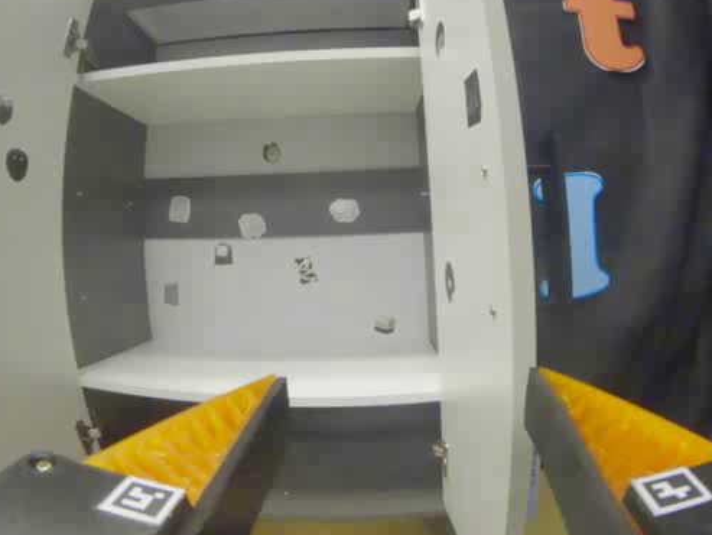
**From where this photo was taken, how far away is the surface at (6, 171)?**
0.393 meters

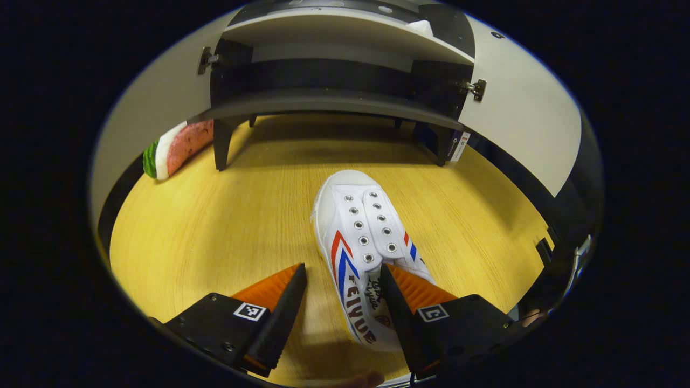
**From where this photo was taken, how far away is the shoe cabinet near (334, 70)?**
0.340 meters

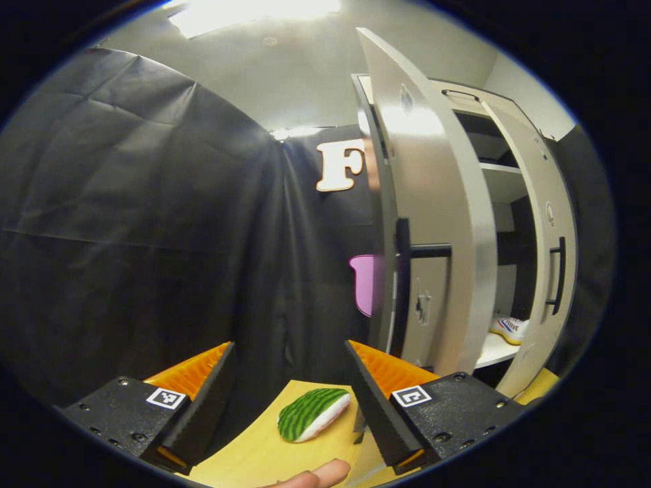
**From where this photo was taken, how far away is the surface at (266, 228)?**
0.948 meters

